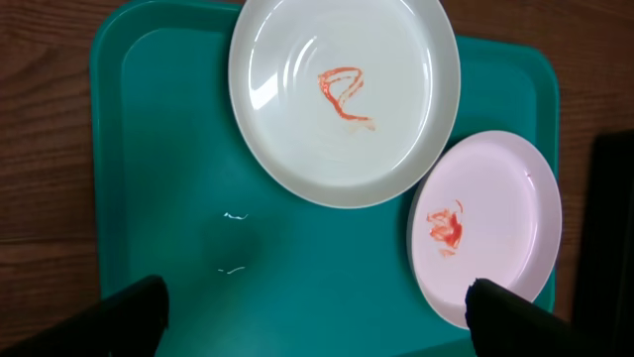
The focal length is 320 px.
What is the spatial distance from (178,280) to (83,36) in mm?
173

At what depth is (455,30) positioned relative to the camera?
30.2 cm

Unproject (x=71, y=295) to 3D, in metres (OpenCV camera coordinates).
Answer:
(-0.161, 0.075, 0.208)

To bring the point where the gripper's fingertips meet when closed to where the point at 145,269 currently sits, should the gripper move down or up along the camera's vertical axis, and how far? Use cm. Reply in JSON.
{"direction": "down", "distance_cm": 2.8}

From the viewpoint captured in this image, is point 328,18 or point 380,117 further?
point 380,117

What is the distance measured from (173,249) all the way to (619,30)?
54.0 cm

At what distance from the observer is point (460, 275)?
0.310m

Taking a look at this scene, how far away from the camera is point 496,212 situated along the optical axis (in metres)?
0.323

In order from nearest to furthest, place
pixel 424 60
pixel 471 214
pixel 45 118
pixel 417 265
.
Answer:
pixel 45 118, pixel 424 60, pixel 417 265, pixel 471 214

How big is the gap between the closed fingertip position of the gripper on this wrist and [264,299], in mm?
170

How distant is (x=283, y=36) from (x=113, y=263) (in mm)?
191

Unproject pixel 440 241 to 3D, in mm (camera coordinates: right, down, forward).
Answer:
(114, 58, 299)

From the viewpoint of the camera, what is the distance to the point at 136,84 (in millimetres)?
213

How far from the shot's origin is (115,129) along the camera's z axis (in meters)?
0.206

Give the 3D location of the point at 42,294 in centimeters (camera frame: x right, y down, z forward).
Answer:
(-17.5, 7.3, 20.2)

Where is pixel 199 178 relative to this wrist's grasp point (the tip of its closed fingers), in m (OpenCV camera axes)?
(-0.083, -0.034, 0.134)

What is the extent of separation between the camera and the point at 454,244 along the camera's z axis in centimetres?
30.5

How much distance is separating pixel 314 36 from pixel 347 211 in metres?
0.139

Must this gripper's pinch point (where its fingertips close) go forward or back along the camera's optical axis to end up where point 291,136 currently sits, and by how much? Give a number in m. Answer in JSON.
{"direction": "forward", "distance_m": 0.145}

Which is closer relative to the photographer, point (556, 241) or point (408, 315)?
point (408, 315)

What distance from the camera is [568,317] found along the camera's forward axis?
0.377 meters

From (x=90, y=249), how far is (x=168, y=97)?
4.46 inches

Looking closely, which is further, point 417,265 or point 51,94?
point 417,265

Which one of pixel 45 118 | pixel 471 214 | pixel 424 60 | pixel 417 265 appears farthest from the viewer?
pixel 471 214

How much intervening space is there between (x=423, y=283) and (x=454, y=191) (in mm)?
89

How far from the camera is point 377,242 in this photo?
0.281m

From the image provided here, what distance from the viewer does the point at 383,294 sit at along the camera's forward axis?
28.5 cm
